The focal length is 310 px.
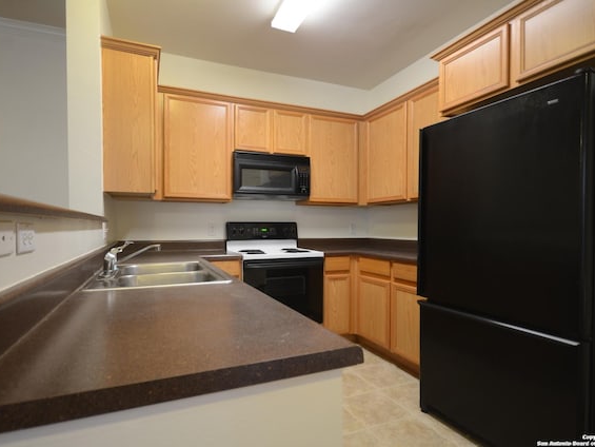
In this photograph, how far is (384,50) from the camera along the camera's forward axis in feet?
9.10

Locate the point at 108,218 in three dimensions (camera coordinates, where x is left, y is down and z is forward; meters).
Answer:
(1.39, -0.03, 2.23)

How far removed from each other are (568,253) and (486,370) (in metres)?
0.67

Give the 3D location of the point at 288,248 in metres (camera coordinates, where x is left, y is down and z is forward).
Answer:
(0.10, 0.25, 3.15)

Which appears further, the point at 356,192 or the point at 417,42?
the point at 356,192

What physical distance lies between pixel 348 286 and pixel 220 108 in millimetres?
2002

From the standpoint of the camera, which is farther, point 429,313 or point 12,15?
point 429,313

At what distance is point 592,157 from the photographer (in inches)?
46.0

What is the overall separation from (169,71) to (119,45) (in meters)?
0.92

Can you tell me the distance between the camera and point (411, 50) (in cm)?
278

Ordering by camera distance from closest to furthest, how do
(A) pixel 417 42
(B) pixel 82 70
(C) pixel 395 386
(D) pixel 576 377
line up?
(D) pixel 576 377
(B) pixel 82 70
(C) pixel 395 386
(A) pixel 417 42

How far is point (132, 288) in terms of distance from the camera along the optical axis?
1193mm

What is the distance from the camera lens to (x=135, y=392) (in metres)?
0.46

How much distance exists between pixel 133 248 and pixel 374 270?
2.09 m

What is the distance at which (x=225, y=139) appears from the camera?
273 cm

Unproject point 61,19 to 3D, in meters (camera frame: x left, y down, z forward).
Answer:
(1.22, -1.06, 1.56)

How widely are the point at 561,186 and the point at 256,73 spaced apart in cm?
277

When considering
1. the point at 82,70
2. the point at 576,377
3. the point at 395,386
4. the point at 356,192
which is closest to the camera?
the point at 576,377

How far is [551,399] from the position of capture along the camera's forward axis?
4.15 feet

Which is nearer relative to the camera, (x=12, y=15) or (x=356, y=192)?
(x=12, y=15)

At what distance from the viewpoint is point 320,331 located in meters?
0.71

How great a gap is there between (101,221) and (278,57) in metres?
2.14

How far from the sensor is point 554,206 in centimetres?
126
